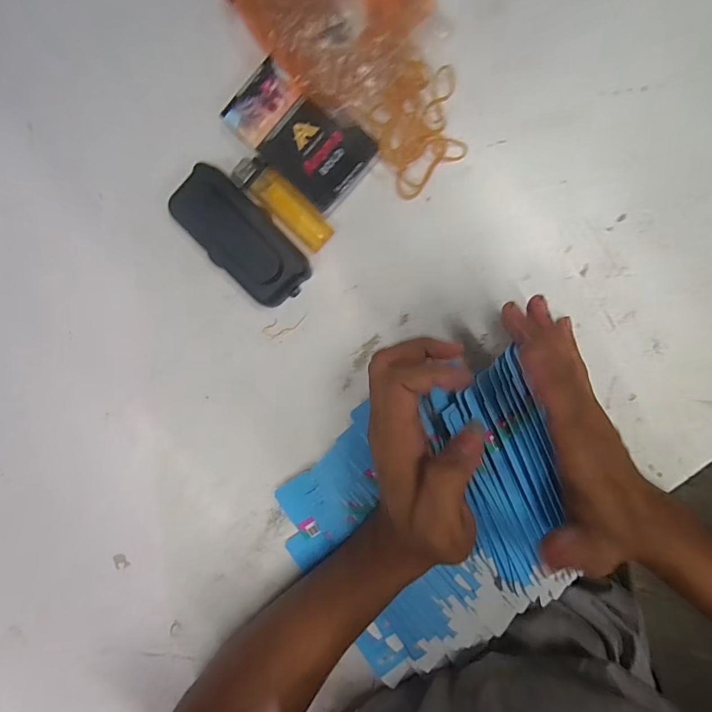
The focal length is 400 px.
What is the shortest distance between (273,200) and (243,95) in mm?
69

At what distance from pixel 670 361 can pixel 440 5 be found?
299mm

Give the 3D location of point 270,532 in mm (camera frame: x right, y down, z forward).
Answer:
(-70, 145, 325)

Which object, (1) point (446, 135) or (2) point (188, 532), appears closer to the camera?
(1) point (446, 135)

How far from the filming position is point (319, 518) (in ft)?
1.016

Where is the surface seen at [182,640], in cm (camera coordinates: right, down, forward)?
(-15.1, 24.7, 34.4)

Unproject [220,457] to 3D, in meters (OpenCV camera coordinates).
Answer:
(-0.110, 0.082, 0.321)

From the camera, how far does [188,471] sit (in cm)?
32.3

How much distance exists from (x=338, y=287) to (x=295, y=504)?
0.569 ft

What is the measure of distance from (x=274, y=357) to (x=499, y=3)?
295mm

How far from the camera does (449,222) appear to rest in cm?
29.0

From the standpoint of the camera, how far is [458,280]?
0.958 ft

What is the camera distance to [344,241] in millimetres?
294

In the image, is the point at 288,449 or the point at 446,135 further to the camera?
the point at 288,449

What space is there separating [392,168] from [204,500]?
0.978ft

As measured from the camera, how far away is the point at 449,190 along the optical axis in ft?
0.945

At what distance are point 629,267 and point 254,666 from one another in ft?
1.284

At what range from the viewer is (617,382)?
11.72 inches

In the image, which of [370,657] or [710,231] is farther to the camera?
[370,657]

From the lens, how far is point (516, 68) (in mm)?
276

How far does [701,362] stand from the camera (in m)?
0.295
